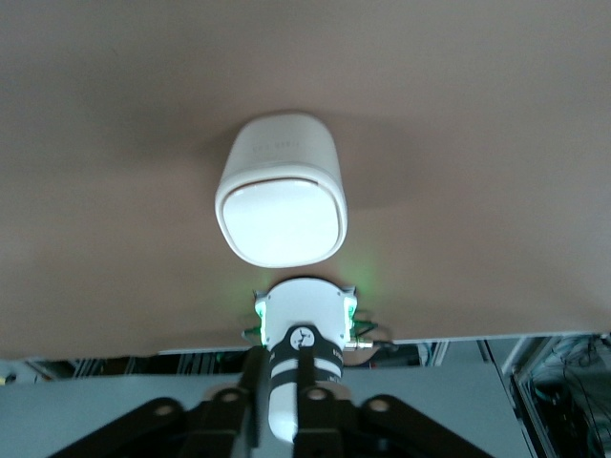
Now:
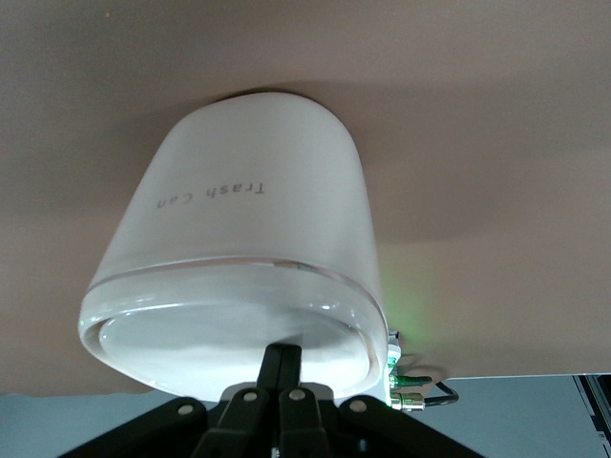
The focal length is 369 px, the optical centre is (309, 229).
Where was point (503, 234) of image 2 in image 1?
[414, 204]
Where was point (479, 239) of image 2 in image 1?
[401, 207]
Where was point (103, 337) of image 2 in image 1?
[228, 198]
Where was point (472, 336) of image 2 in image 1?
[405, 293]
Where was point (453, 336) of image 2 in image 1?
[393, 292]
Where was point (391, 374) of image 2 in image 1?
[350, 318]
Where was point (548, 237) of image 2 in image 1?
[439, 207]
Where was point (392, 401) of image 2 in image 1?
[350, 338]
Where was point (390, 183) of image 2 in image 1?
[351, 166]
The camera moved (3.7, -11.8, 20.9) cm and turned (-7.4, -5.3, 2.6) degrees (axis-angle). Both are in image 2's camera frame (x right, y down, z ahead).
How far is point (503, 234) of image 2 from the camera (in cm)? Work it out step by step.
Match in image 1: (414, 204)
Lens distortion: small
Corrected for the turn = (414, 204) rotated by (7.4, 5.3, -2.6) degrees = (452, 148)
Disparity in y = 148 - 234 = -86 px
Pixels from centre = 148 - 229 = -81 px
Depth = (focal length * move down - pixels from centre * move ahead) / disparity = (369 * (-11.8) - (-81) * 20.9) / (-86) = (-4354.2 - (-1692.9)) / (-86) = -2661.3 / (-86) = 30.9 cm
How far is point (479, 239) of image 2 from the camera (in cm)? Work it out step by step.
Match in image 1: (401, 207)
Lens distortion: small
Corrected for the turn = (401, 207) rotated by (7.4, 5.3, -2.6) degrees = (438, 152)
Disparity in y = 152 - 239 = -87 px
Pixels from centre = 152 - 229 = -77 px
Depth = (focal length * move down - pixels from centre * move ahead) / disparity = (369 * (-11.8) - (-77) * 20.9) / (-87) = (-4354.2 - (-1609.3)) / (-87) = -2744.9 / (-87) = 31.6 cm
